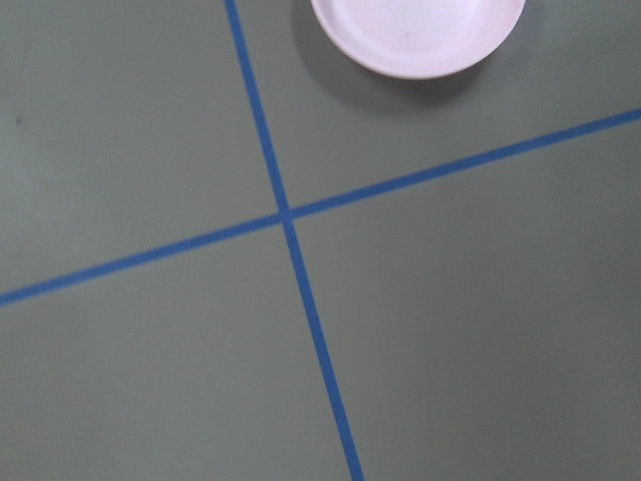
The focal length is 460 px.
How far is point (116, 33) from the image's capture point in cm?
42.6

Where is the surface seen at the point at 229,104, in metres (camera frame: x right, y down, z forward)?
(-0.082, -0.124, 0.420)

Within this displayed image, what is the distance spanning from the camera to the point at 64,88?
421 mm

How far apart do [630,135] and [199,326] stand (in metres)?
0.418

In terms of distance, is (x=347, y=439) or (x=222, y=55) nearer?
(x=347, y=439)

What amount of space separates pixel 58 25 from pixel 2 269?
0.746ft

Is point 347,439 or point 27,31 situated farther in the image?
point 27,31

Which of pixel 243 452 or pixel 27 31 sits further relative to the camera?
pixel 27 31

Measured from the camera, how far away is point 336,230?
410 millimetres

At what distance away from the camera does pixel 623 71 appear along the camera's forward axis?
421 millimetres

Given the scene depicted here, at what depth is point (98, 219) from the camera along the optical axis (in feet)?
1.347

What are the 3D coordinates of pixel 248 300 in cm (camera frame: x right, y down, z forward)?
(-6.2, 5.0, 40.5)

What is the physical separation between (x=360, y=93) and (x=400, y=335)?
21.8 centimetres

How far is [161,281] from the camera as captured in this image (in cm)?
40.7

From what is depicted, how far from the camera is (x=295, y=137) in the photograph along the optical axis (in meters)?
0.417

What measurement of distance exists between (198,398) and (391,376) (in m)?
0.166

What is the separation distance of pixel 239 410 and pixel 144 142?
25.0 cm

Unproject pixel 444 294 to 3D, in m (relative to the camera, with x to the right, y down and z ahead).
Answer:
(0.108, 0.045, 0.406)

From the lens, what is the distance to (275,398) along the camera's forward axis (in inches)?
15.70

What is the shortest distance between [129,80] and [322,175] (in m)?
0.196

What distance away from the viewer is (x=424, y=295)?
40.6 centimetres
